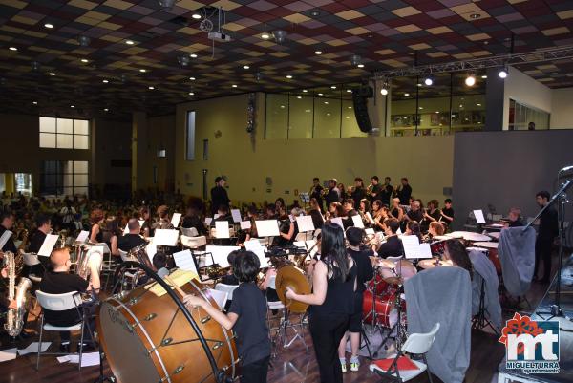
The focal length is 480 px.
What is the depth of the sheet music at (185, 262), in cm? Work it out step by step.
Edge pixels: (187, 249), (195, 274)
Physical span ≈ 27.8 cm
Apparent span = √((195 − 187)² + (274 − 249)²) = 26 px
Depth = focal length × physical span / apparent span = 480 × 27.8 / 26 = 513.2 cm
